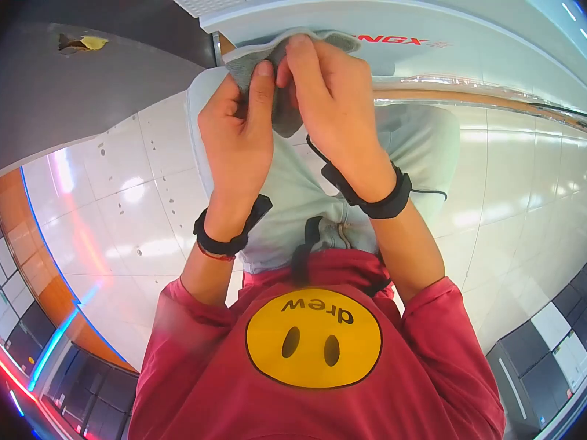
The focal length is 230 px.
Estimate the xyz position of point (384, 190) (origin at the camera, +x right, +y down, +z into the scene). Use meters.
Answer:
(0.087, -0.028, 0.202)

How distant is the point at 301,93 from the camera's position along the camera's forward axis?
0.491ft

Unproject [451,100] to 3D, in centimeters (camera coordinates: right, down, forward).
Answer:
(71.6, -53.8, 72.4)

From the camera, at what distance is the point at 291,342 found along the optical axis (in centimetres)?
23.8

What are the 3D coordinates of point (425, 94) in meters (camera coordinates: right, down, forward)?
(0.571, -0.539, 0.738)

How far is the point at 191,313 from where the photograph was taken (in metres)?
0.27

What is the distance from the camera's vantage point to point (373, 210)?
22.4cm

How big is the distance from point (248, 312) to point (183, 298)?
0.317 ft

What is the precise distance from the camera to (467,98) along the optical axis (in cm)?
70.5

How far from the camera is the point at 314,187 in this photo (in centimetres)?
41.9

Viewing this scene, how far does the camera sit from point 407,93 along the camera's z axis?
0.75 meters

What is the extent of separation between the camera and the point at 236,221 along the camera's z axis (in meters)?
0.23

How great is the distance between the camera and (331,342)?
0.24 metres
